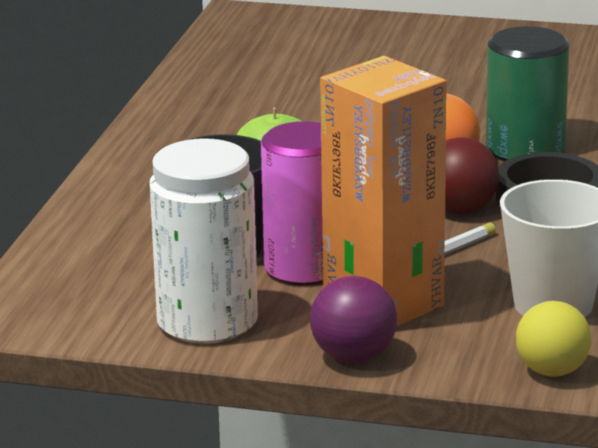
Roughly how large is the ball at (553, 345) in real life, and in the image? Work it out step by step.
True span ~ 5.6 cm
Opposite edges: (553, 301), (553, 375)
Apparent span = 375 - 301 = 74 px
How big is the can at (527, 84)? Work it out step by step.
True span ~ 11.8 cm
Opposite edges: (526, 153), (528, 26)
Apparent span = sqrt((528 - 526)**2 + (153 - 26)**2) = 127 px
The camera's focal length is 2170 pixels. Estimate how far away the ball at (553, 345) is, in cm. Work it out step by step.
Depth = focal length * true span / apparent span = 2170 * 5.6 / 74 = 164.2 cm
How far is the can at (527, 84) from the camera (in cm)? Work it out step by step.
Depth = focal length * true span / apparent span = 2170 * 11.8 / 127 = 201.6 cm
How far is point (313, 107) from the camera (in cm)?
212.5
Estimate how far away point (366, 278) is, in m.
1.66
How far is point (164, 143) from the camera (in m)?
2.05
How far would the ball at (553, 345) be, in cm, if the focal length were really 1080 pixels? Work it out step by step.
Depth = focal length * true span / apparent span = 1080 * 5.6 / 74 = 81.7 cm
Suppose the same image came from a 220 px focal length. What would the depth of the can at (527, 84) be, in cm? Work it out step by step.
Depth = focal length * true span / apparent span = 220 * 11.8 / 127 = 20.4 cm
